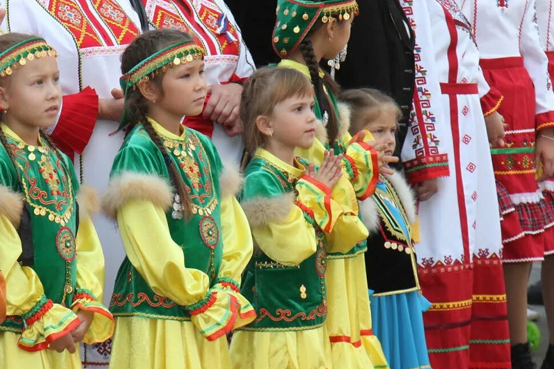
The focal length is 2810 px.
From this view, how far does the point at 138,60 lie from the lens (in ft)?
31.2

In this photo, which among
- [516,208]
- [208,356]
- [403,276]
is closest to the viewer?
[208,356]

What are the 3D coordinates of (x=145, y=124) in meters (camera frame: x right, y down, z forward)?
(-0.45, -0.20, 9.55)

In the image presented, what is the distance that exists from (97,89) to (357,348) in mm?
1609

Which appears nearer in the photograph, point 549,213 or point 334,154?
point 334,154

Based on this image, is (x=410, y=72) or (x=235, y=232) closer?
(x=235, y=232)

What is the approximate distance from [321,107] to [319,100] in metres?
0.04

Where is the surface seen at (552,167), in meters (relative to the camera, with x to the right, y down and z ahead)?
(1.41, -0.09, 14.41)

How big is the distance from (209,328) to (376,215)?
7.49ft

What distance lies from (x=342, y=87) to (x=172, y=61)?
277 centimetres

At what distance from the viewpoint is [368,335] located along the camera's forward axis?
11.2 metres

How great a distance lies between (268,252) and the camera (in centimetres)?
1024

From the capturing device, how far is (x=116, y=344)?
959cm

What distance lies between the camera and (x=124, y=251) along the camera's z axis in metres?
10.2

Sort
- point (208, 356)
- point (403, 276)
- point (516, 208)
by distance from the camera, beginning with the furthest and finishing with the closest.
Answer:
1. point (516, 208)
2. point (403, 276)
3. point (208, 356)

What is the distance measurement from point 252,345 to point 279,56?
1712mm

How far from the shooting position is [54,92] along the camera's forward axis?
883cm

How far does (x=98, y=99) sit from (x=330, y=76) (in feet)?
5.67

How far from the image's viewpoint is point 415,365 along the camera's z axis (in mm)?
11706

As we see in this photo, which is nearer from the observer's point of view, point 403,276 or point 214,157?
point 214,157

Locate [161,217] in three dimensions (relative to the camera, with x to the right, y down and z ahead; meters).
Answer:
(-0.38, 0.11, 9.22)

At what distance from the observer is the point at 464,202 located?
12.7 metres

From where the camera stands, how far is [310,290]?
409 inches
